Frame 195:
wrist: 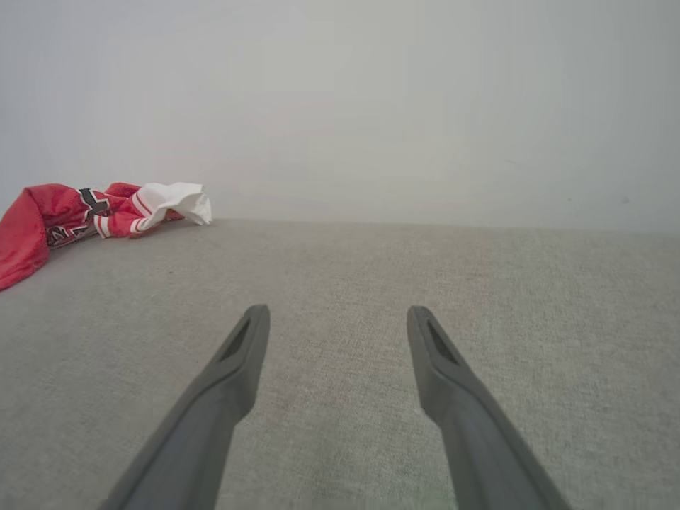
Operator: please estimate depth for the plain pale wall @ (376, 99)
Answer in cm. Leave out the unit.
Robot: 48.8
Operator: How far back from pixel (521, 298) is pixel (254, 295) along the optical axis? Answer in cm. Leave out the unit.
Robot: 4.1
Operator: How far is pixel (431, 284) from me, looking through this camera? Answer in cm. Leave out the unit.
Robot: 25.0
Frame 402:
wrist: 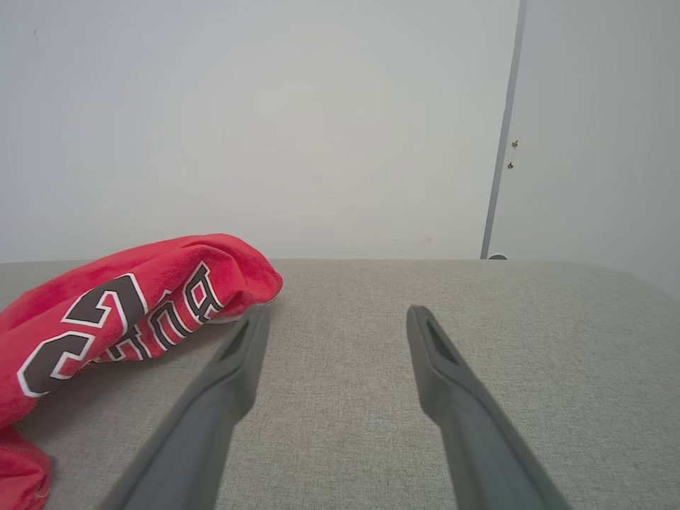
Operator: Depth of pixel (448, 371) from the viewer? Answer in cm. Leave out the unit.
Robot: 8.3
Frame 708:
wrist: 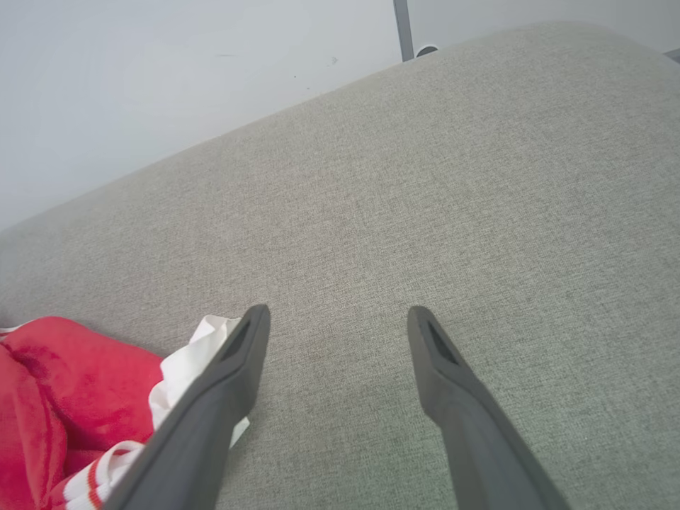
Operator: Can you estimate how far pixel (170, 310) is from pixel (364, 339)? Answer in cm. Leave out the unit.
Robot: 13.7
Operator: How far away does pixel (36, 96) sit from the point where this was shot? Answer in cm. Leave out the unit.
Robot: 48.4
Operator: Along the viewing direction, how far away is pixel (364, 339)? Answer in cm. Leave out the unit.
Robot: 19.1
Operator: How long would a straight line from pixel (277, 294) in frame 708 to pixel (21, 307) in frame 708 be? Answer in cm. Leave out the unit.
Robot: 24.8
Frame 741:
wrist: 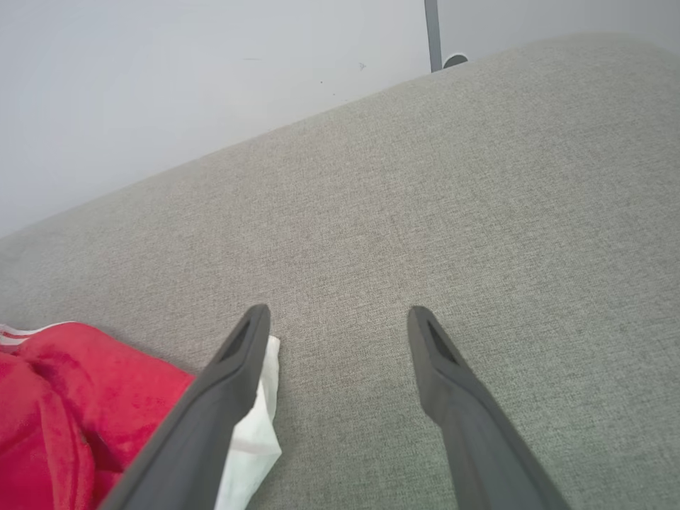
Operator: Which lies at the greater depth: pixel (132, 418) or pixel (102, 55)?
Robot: pixel (102, 55)
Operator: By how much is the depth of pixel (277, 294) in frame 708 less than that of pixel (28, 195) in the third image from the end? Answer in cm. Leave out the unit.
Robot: 46.3
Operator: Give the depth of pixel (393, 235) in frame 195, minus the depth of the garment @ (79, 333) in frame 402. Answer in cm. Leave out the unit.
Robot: 9.9
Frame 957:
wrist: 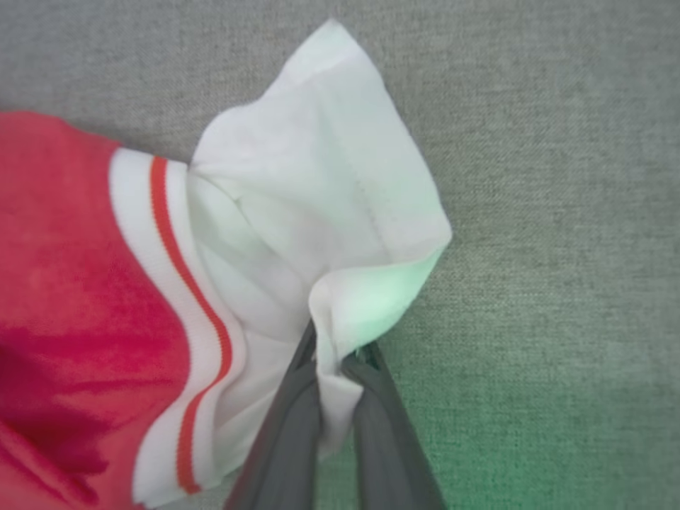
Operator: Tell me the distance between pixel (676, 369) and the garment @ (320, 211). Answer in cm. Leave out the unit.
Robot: 9.8
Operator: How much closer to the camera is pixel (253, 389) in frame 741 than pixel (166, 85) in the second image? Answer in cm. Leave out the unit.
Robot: 50.1
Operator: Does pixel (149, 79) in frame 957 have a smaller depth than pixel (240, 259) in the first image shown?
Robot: yep
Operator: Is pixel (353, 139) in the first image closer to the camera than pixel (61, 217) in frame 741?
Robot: nope
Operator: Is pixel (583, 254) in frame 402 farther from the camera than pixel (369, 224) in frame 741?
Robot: yep
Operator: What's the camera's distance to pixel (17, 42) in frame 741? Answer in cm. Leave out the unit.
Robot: 43.3
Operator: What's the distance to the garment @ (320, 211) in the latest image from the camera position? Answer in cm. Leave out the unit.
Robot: 8.9
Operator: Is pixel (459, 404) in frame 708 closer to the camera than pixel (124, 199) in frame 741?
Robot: yep
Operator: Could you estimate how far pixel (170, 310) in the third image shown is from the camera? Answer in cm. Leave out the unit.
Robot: 23.8
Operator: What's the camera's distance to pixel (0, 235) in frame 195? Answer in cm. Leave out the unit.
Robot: 39.8
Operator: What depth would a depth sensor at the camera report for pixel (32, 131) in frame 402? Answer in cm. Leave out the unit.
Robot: 63.1
